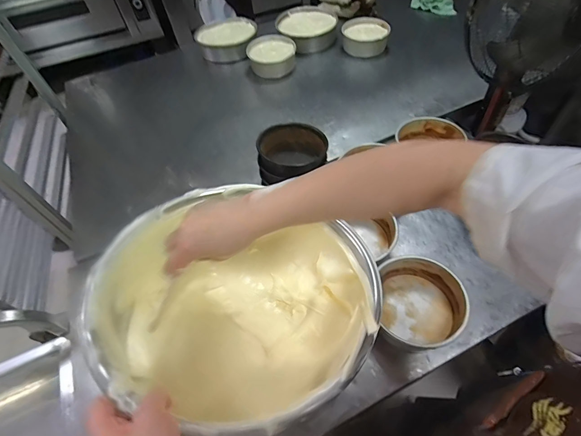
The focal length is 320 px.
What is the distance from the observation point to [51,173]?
3.897 feet

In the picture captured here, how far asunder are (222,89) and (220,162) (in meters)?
0.544

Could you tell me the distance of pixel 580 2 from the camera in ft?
2.225

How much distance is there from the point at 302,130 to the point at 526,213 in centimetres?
63.6

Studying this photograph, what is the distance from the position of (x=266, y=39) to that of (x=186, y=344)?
1207 mm

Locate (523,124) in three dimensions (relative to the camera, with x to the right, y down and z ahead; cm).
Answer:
(123.5, -49.2, 167.2)

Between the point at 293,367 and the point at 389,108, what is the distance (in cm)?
92.8

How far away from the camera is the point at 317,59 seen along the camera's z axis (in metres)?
1.338

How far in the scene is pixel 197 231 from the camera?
0.359 metres

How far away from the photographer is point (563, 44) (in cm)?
75.3

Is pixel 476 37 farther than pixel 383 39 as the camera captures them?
No

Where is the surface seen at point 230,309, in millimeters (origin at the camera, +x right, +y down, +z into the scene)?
(-95, 146, 507)

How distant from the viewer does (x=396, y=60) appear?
133.2cm

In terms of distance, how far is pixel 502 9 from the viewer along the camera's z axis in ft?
2.336

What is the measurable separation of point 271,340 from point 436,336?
35.2 centimetres

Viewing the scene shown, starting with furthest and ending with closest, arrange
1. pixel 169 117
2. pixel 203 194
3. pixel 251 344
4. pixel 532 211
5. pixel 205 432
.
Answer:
pixel 169 117, pixel 203 194, pixel 251 344, pixel 205 432, pixel 532 211

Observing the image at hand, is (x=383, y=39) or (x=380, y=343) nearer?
(x=380, y=343)

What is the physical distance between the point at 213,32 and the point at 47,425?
142.0cm

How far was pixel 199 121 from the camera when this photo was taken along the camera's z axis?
1269mm

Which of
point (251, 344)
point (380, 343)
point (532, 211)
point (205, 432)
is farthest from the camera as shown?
point (380, 343)

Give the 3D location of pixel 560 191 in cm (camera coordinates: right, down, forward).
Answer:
(18.9, -1.8, 21.8)

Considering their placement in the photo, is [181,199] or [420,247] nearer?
[181,199]

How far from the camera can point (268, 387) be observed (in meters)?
0.433
